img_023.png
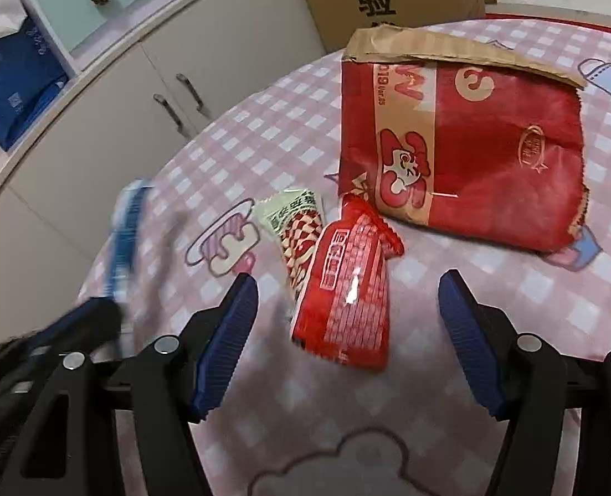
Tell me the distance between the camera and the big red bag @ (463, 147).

Around 0.121 metres.

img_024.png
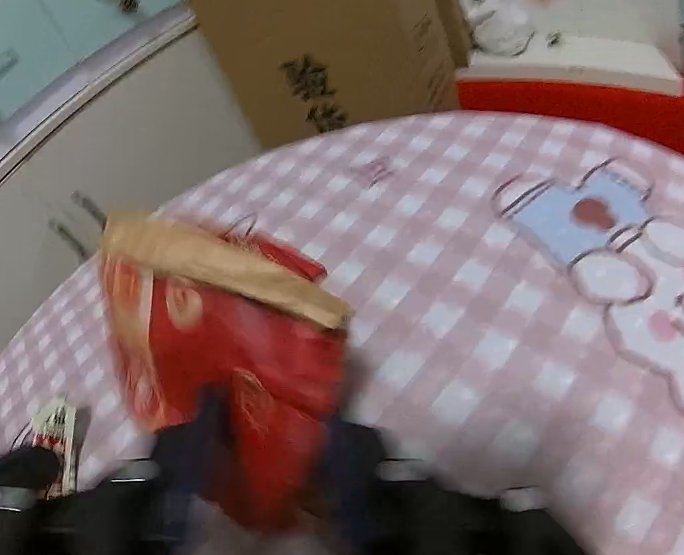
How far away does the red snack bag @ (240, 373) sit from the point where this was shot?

Around 0.103 metres.

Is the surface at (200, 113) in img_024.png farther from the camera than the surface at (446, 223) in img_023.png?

Yes.

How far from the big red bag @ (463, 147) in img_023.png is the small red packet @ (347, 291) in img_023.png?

Around 0.073 metres.

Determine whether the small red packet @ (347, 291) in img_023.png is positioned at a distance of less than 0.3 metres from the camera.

Yes.

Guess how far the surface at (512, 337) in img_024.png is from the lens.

Around 0.134 metres.

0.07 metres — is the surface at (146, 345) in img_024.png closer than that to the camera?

No.

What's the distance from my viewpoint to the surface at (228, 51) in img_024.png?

Around 0.804 metres.

